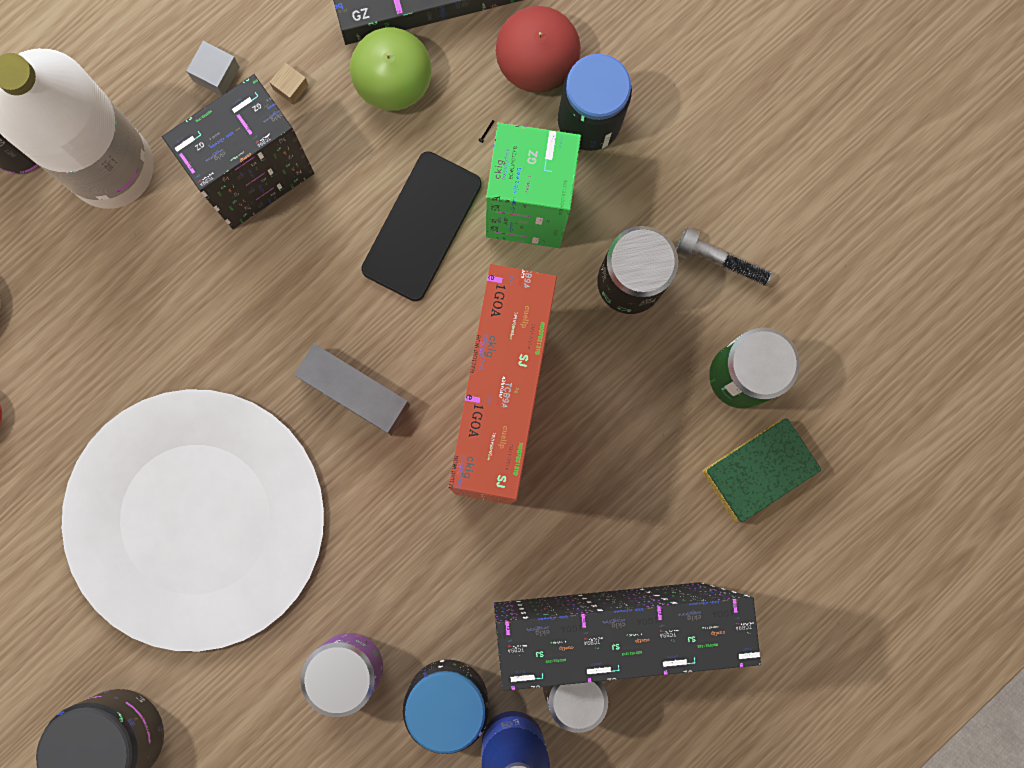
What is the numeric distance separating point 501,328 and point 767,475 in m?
0.391

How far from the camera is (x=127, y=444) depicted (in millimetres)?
1443

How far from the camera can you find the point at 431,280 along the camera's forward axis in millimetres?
1468

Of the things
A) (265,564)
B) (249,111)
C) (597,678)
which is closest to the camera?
(597,678)

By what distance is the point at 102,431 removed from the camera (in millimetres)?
1440

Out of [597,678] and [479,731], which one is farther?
[479,731]

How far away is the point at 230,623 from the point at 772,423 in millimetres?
565

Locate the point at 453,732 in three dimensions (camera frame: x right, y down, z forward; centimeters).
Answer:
(-5.3, 31.5, 133.7)

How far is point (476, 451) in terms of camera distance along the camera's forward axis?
1.151 meters

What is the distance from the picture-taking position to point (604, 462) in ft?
4.794

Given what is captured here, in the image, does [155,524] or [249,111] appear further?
[155,524]

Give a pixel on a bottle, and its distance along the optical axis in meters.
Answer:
(72, 128), 1.238 meters

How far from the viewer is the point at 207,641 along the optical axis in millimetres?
1424

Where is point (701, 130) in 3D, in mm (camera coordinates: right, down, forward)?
(191, -256, 1494)

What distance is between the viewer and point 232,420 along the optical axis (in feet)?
4.745

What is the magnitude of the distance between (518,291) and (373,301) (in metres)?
0.340

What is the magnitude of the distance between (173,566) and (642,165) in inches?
24.05

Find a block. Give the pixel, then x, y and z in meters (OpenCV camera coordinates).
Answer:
[213, 68], at (-0.294, -0.310, 1.455)

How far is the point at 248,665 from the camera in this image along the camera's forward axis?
1436 mm
